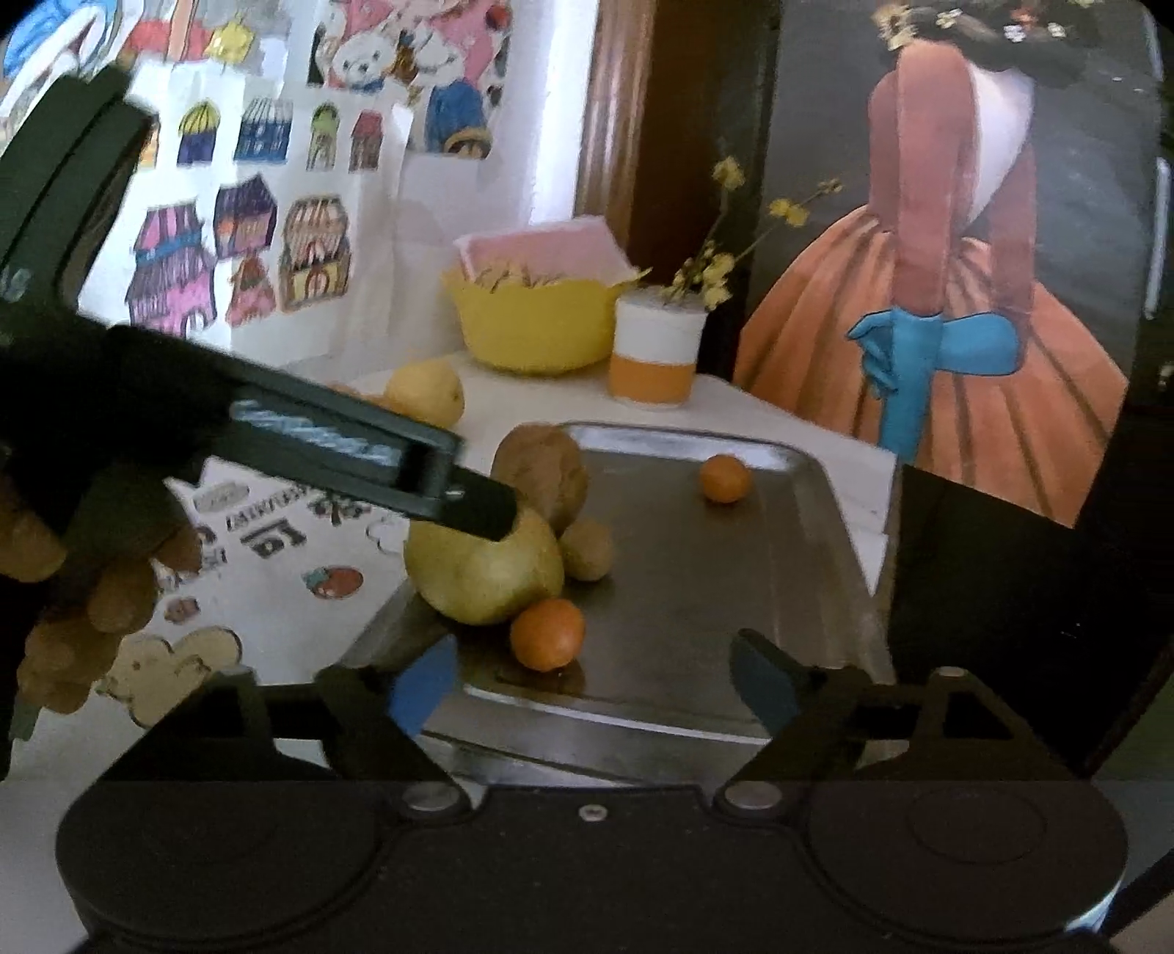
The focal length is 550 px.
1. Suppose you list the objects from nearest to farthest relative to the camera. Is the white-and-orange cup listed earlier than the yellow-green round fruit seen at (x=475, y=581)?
no
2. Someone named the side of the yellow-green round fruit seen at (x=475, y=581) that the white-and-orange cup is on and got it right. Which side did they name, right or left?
right
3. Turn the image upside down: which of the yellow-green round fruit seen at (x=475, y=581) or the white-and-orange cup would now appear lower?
the white-and-orange cup
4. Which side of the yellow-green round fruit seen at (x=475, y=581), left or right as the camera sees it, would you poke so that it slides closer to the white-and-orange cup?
left
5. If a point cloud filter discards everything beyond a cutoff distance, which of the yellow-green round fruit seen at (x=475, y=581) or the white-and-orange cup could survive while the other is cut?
the yellow-green round fruit
